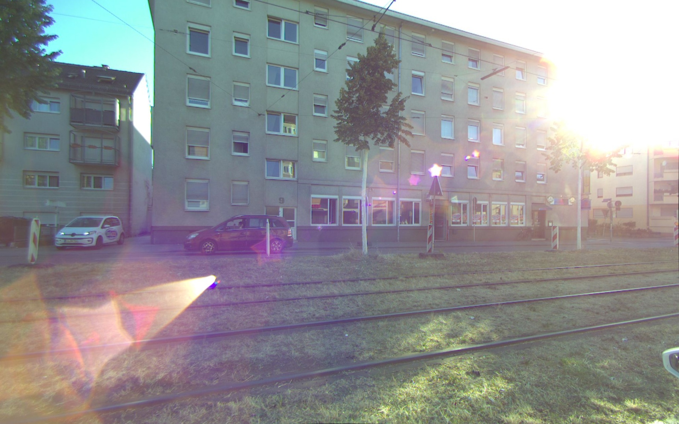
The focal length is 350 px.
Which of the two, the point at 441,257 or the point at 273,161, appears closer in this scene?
the point at 441,257

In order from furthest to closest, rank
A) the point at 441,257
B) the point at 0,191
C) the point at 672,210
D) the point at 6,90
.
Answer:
the point at 672,210 → the point at 0,191 → the point at 441,257 → the point at 6,90

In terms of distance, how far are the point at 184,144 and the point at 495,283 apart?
16.9 metres

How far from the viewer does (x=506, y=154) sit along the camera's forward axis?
92.1ft

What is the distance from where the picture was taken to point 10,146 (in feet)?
89.5

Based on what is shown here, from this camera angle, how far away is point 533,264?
1112 cm

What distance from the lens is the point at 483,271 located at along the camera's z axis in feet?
30.9

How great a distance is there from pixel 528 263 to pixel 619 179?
49.4 meters

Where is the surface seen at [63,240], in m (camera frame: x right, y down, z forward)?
(-11.96, 1.06, 14.96)

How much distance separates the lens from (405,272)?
29.8ft

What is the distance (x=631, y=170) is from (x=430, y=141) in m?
39.0

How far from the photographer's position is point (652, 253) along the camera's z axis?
1465 cm

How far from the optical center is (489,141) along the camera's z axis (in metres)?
27.3

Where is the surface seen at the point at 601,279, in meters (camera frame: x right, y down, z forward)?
(6.36, 1.54, 8.55)

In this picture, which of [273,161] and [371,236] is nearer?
[371,236]

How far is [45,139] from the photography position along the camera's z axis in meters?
28.3

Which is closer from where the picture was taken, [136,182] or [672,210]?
[136,182]

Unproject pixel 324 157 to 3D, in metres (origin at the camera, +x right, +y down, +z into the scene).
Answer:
(-1.11, -3.43, 21.85)

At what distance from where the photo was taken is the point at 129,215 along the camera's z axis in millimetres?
30232

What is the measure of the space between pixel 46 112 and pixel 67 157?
3714 mm

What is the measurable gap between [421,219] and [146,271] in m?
19.6

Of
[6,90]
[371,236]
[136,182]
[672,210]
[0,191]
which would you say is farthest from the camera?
[672,210]

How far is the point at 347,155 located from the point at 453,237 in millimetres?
9743
